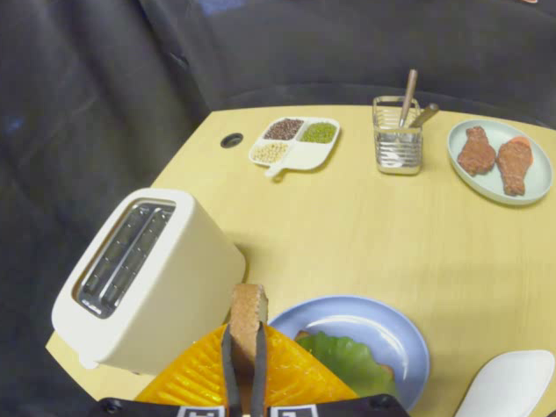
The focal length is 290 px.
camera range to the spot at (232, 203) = 50 centimetres.
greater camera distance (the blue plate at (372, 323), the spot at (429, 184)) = The spot at (429, 184).
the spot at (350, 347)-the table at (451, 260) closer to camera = The spot at (350, 347).
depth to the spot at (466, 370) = 22 centimetres.
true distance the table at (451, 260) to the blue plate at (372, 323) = 14 centimetres.
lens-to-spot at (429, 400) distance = 21 centimetres.
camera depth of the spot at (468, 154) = 40 centimetres.
